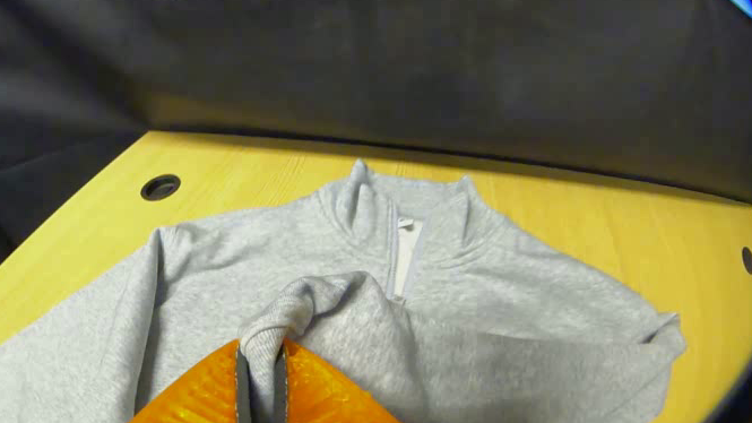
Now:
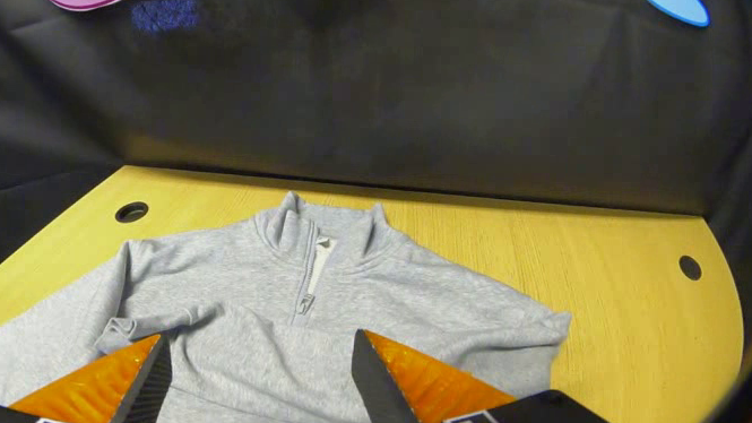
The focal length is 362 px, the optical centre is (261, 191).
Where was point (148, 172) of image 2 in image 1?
[178, 138]
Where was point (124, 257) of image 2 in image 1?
[156, 249]
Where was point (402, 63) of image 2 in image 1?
[494, 9]
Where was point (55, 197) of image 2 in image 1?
[73, 173]
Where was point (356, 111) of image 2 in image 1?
[440, 64]
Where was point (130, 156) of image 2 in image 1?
[156, 120]
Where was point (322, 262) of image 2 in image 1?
[409, 253]
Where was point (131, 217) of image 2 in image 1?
[161, 193]
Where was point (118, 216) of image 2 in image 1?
[144, 192]
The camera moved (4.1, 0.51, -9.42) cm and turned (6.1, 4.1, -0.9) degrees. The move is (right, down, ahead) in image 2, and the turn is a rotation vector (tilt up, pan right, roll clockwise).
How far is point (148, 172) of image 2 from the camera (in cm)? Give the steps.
In image 1: (178, 138)
Lens distortion: too large to triangulate
Depth by eye ≈ 64.9 cm
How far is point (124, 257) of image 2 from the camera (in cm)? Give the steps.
In image 1: (156, 249)
Lens distortion: too large to triangulate
Depth by eye ≈ 41.5 cm
